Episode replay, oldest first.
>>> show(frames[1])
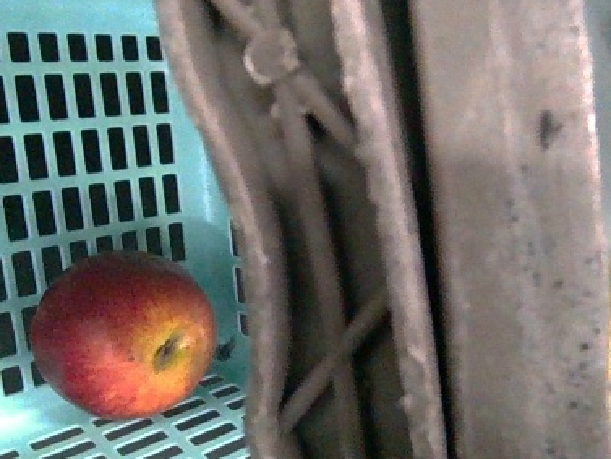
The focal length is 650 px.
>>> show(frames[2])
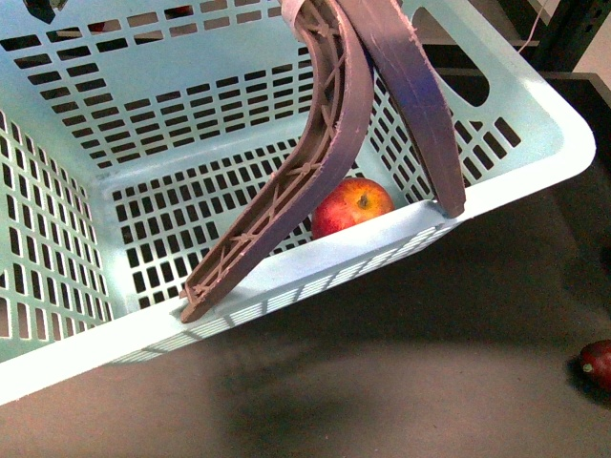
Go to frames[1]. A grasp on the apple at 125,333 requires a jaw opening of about 0.072 m.
